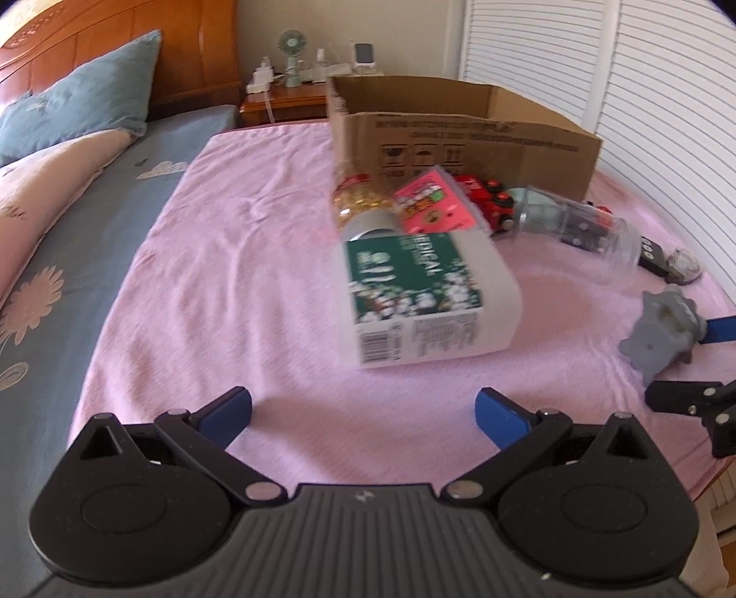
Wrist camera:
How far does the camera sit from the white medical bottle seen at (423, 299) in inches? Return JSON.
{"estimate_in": 5.5}
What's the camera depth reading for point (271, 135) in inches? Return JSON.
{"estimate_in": 15.9}
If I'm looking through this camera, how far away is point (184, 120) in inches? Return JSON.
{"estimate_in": 30.9}
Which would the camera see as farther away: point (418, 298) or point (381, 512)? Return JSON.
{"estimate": "point (418, 298)"}
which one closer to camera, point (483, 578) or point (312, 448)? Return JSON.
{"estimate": "point (483, 578)"}
